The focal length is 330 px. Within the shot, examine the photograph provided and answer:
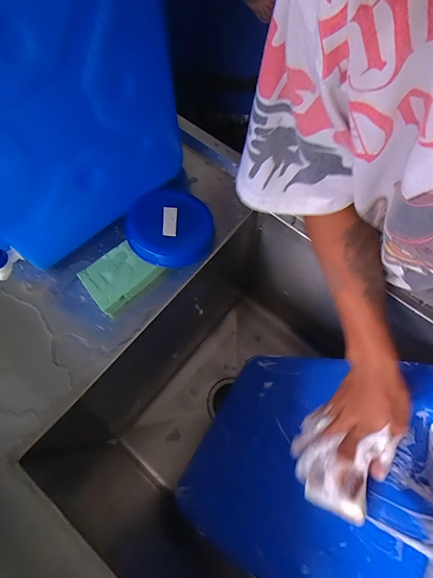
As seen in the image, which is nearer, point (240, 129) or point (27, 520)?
point (27, 520)

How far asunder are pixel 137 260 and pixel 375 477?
1.275 feet

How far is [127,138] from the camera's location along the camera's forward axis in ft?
1.225

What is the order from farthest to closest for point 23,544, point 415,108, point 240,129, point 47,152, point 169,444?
point 169,444, point 240,129, point 23,544, point 47,152, point 415,108

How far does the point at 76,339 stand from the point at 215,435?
0.984 ft

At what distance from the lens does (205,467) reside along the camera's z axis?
532 millimetres

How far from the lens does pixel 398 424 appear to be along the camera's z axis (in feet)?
1.193

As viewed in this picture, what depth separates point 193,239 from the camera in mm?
448

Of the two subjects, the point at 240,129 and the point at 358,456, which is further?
the point at 240,129

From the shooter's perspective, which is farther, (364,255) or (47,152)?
(364,255)

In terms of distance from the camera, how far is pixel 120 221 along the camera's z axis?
0.475 meters

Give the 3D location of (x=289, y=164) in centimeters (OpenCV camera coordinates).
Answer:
(6.9, -11.7, 30.9)

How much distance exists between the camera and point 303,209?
0.358 metres

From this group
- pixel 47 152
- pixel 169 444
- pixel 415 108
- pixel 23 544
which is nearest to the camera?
pixel 415 108

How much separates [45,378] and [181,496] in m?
0.306

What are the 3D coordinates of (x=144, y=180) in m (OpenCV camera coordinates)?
(-0.099, -0.149, 0.447)

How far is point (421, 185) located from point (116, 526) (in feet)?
2.641

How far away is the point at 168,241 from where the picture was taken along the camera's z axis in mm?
439

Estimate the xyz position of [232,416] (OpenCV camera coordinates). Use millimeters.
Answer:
(28, 226, 582)

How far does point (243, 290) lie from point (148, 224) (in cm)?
45.5

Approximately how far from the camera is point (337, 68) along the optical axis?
163 mm

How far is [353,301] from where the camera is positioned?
387 mm

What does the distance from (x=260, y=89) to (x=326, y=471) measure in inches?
15.07
